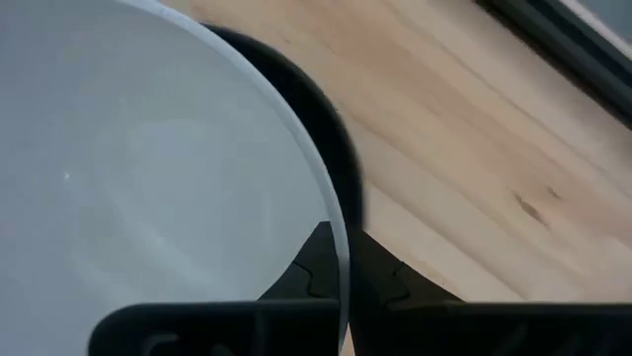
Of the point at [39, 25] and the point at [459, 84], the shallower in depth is the point at [39, 25].
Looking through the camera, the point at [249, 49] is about 203 mm away.
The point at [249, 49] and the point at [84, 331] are 172 mm apart.
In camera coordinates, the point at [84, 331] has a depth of 137 mm.
